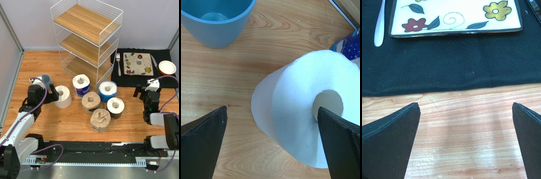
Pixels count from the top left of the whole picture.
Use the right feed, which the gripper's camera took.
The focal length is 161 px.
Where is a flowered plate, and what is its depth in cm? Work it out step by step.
Pixel: (455, 16)
Endpoints: (390, 18), (521, 18)
Size in the image = 521 - 390 = 131 px
Actual size ≈ 21.2 cm
Distance from the camera = focal length × actual size / size in the image = 161 × 21.2 / 131 = 26.1 cm
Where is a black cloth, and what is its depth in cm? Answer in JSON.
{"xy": [477, 70], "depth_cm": 22.9}
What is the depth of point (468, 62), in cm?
23.6
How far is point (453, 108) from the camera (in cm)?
21.9
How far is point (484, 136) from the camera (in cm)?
20.3
